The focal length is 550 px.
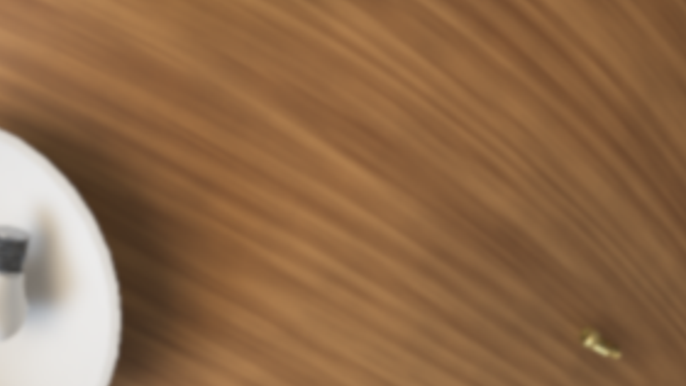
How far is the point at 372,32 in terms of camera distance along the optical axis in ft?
0.640

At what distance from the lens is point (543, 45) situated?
0.214 metres

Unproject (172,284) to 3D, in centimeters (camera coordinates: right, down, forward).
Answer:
(-6.1, 3.3, 18.6)

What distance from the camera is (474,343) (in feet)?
0.725

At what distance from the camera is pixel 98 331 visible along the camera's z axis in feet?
0.523

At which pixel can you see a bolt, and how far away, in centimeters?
(601, 343), 23.1 centimeters

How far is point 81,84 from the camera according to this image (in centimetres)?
17.0

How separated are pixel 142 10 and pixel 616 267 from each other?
226 mm

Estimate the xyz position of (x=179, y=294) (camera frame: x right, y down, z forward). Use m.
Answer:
(-0.058, 0.036, 0.187)

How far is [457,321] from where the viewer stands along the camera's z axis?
21.7 centimetres

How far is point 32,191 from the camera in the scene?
0.157m

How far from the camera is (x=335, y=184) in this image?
0.197 meters
